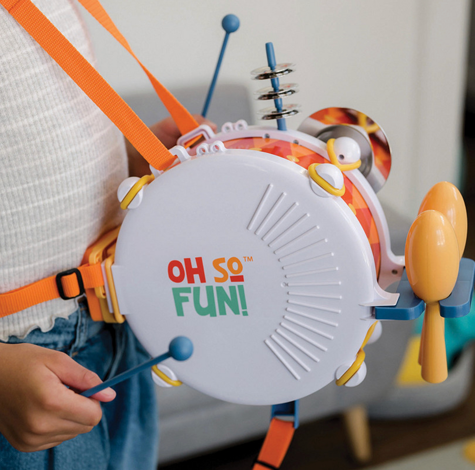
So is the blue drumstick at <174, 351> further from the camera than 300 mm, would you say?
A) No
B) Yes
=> B
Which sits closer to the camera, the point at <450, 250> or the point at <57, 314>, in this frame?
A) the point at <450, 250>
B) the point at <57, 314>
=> A
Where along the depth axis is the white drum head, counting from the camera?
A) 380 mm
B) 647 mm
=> B
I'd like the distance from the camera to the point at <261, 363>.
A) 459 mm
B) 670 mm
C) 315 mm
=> B
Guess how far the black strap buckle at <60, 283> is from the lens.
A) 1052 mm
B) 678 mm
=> B
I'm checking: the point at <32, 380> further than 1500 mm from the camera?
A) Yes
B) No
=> B
